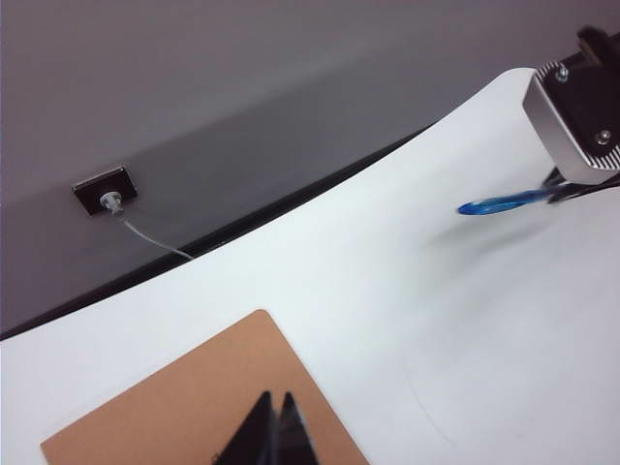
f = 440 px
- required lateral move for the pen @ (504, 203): right
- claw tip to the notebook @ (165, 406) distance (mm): 269
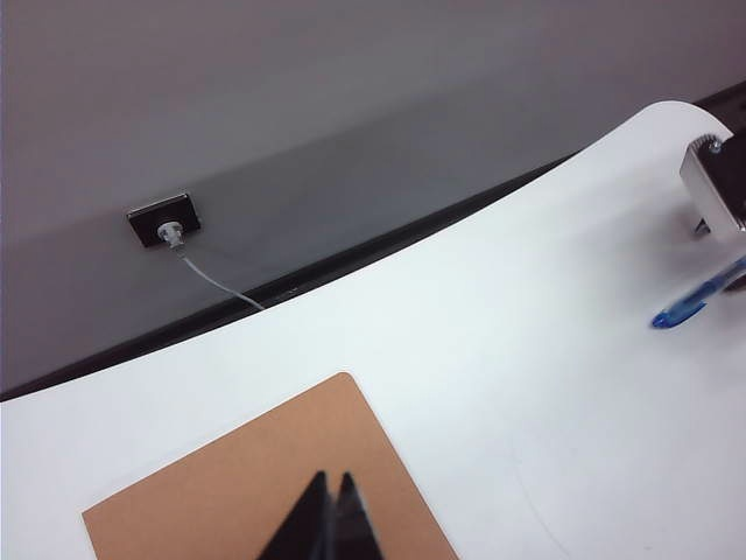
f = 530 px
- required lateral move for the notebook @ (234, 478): left
